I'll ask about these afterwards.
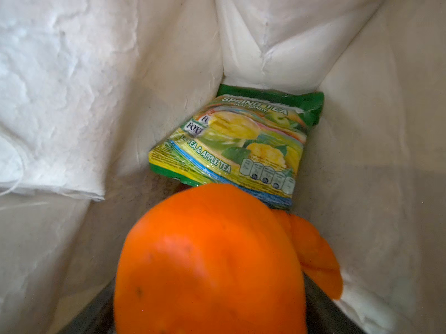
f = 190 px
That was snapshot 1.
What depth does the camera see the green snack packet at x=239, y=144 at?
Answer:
About 15.4 centimeters from the camera.
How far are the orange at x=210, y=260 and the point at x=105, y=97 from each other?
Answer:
approx 8.3 centimeters
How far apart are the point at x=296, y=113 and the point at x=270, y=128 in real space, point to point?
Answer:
My estimate is 4.2 centimeters.
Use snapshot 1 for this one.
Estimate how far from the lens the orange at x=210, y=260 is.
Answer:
I'd say 6.1 centimeters.
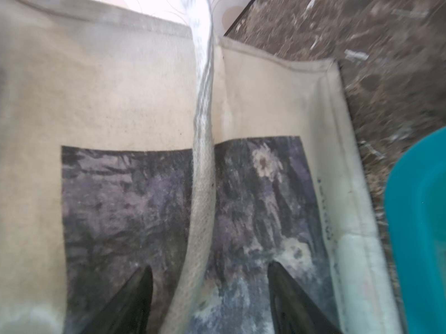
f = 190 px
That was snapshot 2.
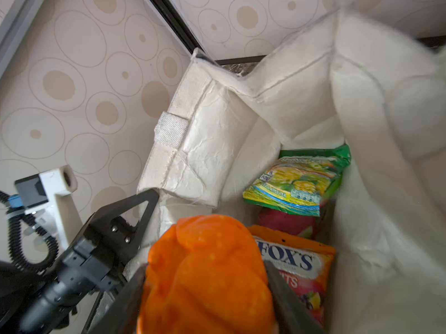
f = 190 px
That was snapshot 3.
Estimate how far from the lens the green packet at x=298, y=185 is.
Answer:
It's about 29.5 centimeters away.
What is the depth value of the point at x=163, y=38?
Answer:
About 55.6 centimeters.
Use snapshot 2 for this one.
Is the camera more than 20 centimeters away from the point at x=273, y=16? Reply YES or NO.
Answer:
YES.
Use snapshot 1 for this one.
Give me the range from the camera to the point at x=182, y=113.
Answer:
Close to 17.6 centimeters.
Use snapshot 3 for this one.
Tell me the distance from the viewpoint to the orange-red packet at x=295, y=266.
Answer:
Close to 26.4 centimeters.
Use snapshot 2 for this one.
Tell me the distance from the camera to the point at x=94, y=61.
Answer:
About 10.4 centimeters from the camera.
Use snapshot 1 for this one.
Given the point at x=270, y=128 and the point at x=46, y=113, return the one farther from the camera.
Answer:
The point at x=270, y=128 is farther.
